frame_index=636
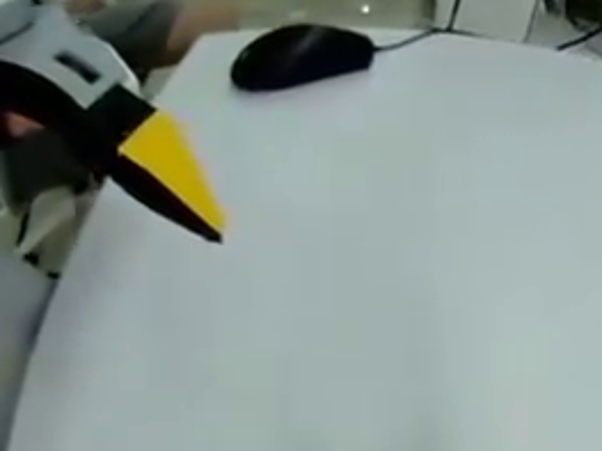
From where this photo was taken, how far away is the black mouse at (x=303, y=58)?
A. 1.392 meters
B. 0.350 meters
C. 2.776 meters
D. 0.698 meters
B
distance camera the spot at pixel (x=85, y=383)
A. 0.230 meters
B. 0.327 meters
A
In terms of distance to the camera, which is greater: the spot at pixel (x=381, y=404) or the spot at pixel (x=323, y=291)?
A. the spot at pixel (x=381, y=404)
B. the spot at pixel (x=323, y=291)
B
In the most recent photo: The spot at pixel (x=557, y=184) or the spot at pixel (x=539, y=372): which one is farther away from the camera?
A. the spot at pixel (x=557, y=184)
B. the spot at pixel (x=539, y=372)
A
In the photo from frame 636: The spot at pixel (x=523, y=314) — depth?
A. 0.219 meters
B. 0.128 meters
A
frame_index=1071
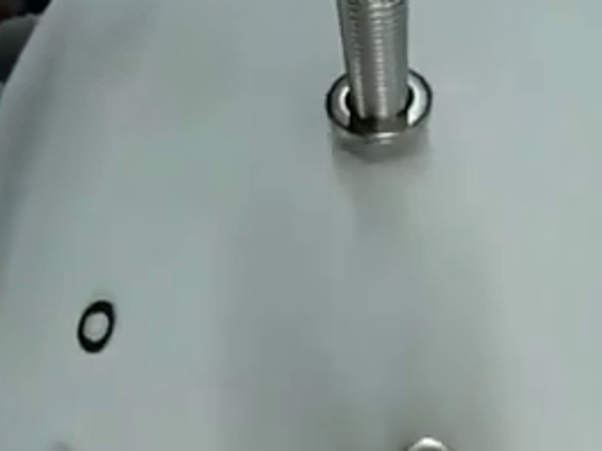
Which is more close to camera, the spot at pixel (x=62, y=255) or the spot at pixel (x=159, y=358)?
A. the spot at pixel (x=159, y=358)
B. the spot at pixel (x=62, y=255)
A
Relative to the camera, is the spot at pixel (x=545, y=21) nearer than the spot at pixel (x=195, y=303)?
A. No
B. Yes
A
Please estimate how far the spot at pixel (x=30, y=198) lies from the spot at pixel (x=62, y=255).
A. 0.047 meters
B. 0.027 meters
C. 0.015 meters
A
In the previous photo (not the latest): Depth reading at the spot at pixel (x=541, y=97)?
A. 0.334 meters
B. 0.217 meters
A
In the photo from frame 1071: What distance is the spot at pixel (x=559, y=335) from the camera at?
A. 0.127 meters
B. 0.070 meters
A
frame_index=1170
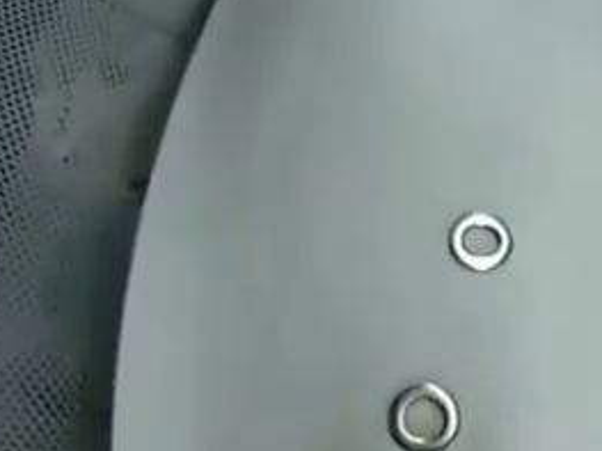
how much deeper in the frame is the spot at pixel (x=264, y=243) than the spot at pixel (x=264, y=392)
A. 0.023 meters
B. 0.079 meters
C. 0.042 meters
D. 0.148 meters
A
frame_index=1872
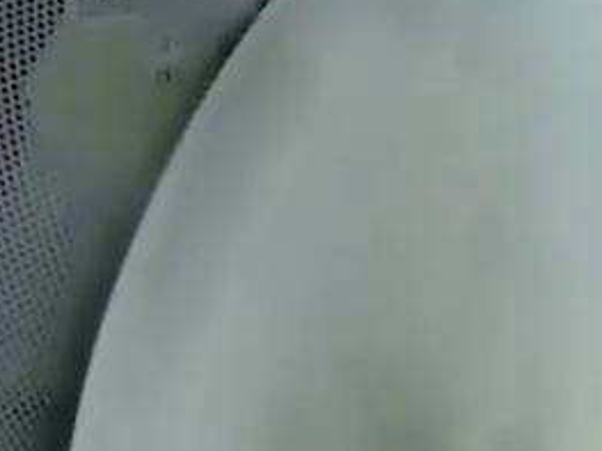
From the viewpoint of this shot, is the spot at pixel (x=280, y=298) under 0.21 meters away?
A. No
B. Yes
B
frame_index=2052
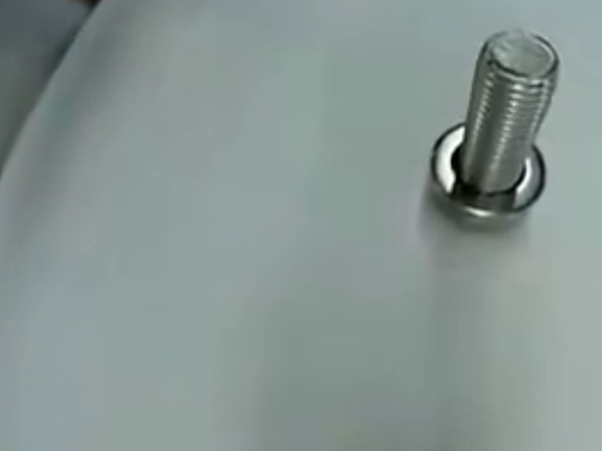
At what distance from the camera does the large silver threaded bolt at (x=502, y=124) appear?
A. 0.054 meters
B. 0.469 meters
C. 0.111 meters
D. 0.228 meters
C
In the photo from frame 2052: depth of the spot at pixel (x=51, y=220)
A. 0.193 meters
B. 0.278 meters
A
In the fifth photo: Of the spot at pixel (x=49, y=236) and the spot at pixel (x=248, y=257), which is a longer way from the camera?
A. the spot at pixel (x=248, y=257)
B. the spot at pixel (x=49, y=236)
B
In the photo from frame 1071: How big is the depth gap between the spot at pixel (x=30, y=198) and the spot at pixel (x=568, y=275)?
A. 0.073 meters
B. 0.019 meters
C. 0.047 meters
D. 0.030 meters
A
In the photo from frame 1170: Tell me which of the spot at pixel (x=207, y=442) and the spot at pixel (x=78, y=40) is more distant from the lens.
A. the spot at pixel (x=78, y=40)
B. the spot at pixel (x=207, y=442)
A
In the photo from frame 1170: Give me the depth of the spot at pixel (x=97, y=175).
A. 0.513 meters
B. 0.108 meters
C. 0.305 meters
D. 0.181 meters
D
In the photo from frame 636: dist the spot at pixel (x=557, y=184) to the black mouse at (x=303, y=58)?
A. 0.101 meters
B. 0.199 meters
B
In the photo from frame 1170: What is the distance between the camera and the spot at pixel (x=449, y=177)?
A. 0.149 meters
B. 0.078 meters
A
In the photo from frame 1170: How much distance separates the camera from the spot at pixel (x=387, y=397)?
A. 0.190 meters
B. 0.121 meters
B
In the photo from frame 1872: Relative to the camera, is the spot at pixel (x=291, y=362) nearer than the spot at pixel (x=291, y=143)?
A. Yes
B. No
A
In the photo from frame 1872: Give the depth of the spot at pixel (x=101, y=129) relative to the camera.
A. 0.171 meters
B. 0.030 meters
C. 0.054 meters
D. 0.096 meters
A
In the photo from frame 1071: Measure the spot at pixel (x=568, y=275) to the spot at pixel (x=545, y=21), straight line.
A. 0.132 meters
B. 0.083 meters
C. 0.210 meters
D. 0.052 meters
A
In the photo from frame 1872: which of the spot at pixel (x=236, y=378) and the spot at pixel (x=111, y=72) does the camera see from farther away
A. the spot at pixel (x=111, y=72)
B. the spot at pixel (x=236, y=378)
A
